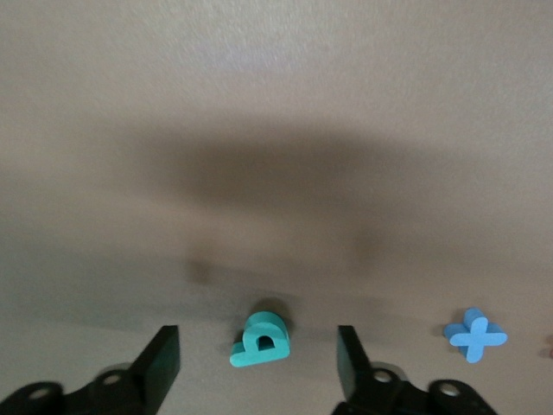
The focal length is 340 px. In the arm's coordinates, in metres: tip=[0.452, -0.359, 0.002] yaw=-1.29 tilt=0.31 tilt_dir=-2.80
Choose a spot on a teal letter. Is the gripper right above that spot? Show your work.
Teal letter: pixel (260, 339)
Where the gripper would land: (258, 337)
Error right in the image: about 0.001 m
Error up in the image: about -0.008 m
Image right, in the arm's axes = (cos(yaw), sin(yaw)) = (cos(-1.29), sin(-1.29)) = (0.277, -0.961)
Image up, in the arm's axes = (-sin(yaw), cos(yaw)) = (0.961, 0.277)
Move = error right * image right + error up * image up = 0.001 * (0.277, -0.961) + (-0.008) * (0.961, 0.277) = (-0.007, -0.003) m
New position = tip + move = (0.452, -0.359) + (-0.007, -0.003) = (0.445, -0.362) m
Length of the move = sqrt((-0.007)^2 + (-0.003)^2) = 0.008 m
Lined up (within 0.02 m)? 0.008 < 0.02, so yes
